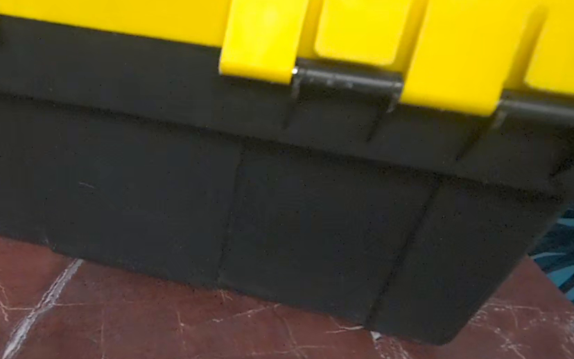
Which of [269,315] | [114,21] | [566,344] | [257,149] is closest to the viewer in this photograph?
[114,21]

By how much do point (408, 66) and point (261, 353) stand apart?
0.451 feet

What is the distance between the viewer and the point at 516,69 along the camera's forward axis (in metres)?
0.152

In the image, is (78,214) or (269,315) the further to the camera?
(269,315)

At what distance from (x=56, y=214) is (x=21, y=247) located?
44mm

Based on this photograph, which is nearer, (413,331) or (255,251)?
(255,251)

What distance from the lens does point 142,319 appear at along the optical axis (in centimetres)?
22.3

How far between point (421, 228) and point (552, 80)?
0.068 meters

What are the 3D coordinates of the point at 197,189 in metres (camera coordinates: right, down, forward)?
(-0.039, 0.004, 0.199)

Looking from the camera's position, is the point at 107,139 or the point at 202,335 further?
the point at 202,335

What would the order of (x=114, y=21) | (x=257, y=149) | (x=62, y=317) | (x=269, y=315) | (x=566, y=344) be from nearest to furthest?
1. (x=114, y=21)
2. (x=257, y=149)
3. (x=62, y=317)
4. (x=269, y=315)
5. (x=566, y=344)

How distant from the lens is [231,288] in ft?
0.800

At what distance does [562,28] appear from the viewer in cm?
14.9

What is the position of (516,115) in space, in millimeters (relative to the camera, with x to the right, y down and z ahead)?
(58, -14, 153)

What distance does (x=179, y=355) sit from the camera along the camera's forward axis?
0.213 m

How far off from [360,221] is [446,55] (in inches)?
2.83

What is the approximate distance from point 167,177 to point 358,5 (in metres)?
0.093

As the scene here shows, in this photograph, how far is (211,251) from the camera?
0.224m

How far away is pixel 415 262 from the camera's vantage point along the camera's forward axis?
0.707ft

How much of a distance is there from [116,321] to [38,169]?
80 millimetres

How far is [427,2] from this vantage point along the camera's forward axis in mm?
147

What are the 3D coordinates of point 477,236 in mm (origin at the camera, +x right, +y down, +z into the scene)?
(69, 22, 204)

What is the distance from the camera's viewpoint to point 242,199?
20.1 cm
